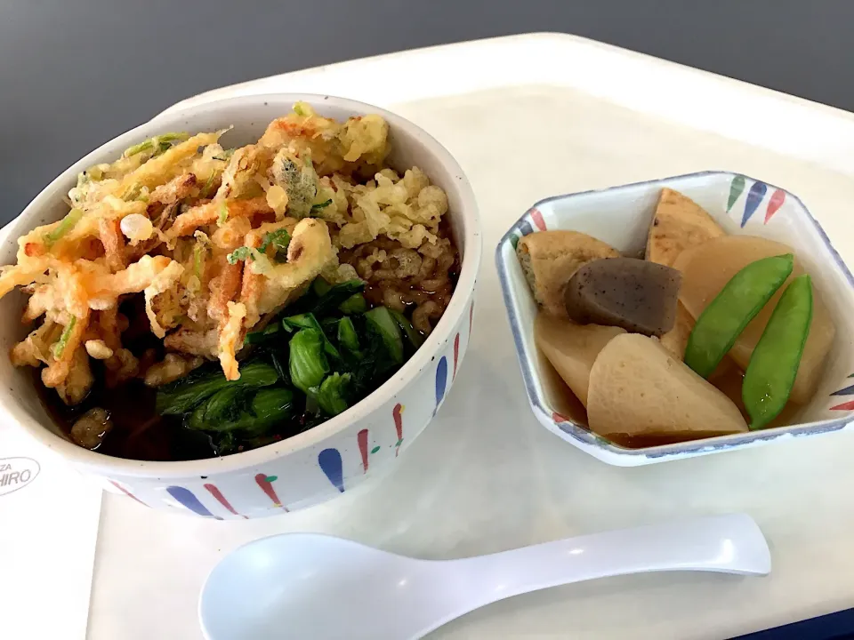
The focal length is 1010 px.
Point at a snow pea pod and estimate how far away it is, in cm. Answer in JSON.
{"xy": [778, 354], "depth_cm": 31.0}
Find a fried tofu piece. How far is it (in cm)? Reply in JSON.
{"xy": [557, 262], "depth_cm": 33.9}
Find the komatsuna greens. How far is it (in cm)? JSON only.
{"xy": [295, 369], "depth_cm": 27.1}
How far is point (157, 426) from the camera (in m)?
0.287
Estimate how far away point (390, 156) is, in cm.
31.8
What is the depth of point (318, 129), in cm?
30.1
